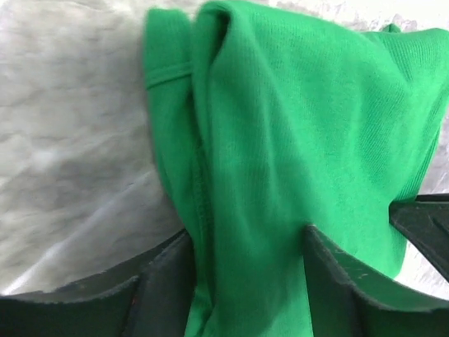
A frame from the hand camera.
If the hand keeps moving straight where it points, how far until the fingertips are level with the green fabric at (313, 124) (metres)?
0.033 metres
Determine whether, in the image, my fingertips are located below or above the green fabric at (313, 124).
below
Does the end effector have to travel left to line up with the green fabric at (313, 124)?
no
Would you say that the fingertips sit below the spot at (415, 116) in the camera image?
yes
